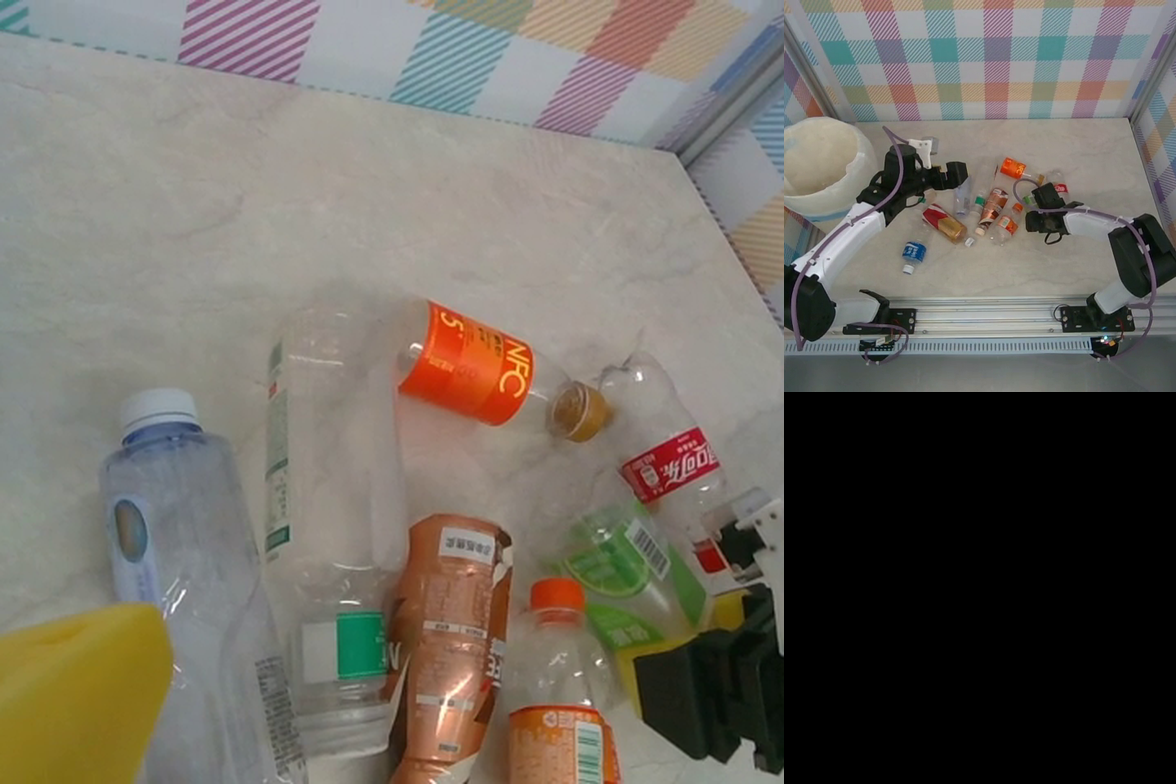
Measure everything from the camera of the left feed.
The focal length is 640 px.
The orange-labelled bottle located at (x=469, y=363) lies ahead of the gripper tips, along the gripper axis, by 27 cm.
